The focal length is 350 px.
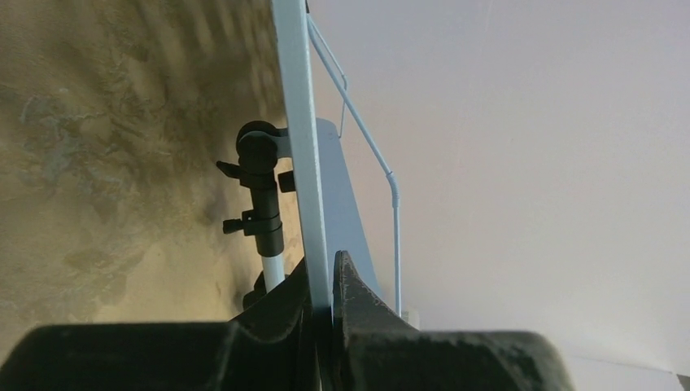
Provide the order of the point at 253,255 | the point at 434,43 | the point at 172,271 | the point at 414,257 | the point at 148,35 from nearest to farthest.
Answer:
the point at 148,35, the point at 172,271, the point at 253,255, the point at 434,43, the point at 414,257

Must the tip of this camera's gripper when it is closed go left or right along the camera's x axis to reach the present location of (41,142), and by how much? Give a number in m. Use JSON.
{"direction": "left", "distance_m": 0.130}

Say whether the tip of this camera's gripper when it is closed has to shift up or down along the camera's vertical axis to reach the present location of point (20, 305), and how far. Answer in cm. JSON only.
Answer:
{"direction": "down", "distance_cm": 2.4}

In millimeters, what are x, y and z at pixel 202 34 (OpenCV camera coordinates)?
(-110, -121, 260)

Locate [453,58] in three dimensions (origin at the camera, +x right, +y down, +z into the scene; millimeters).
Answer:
(134, -178, 451)

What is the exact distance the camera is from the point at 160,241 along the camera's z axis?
0.238 metres

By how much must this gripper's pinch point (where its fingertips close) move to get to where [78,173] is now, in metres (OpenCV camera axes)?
(-0.128, -0.036, 0.026)

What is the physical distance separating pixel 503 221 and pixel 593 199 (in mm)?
146

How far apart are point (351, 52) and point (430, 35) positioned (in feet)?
0.344

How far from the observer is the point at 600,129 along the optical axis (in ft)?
1.591

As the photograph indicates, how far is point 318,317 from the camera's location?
8.6 cm

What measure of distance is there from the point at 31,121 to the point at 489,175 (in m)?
0.564

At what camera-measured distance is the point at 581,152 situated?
51.5 centimetres

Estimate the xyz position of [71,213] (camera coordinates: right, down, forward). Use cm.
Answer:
(-13.8, 0.8, 17.2)

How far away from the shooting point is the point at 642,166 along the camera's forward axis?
1.684 ft

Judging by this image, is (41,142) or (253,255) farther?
(253,255)

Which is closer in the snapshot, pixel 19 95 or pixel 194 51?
pixel 19 95

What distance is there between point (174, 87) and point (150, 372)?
0.247 metres

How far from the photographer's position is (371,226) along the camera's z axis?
2.373ft

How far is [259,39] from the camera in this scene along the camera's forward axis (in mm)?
350

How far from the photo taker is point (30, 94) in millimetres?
149

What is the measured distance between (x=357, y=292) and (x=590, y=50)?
474 mm

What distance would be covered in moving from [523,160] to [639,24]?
0.214 meters

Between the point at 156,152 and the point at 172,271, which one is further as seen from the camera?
the point at 172,271

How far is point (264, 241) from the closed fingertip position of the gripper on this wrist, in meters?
0.168

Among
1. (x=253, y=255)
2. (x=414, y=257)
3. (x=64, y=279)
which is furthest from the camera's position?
(x=414, y=257)

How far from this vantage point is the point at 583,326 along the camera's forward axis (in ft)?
2.780
